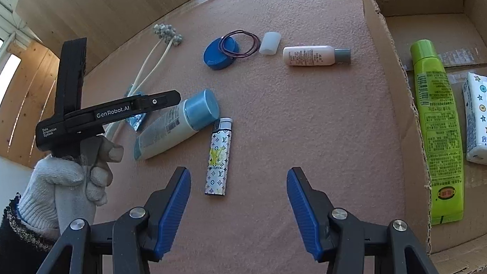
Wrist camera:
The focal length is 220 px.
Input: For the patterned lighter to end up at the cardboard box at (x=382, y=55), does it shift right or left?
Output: right
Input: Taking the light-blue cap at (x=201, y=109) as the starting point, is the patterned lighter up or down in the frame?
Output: down
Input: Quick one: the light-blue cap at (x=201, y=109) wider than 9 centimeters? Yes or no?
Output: no
